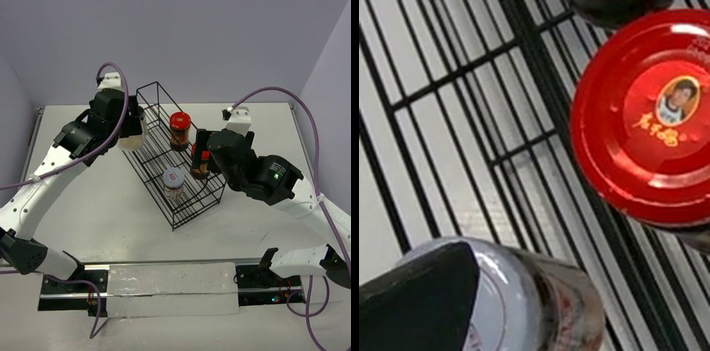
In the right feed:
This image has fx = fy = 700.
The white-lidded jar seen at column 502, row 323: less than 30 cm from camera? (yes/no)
Yes.
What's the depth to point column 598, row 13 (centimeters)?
34.1
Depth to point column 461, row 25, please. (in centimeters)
56.9
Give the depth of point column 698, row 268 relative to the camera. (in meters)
0.457
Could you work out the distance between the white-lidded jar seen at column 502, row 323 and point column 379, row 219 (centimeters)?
32.6
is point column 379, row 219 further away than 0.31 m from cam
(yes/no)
Yes.
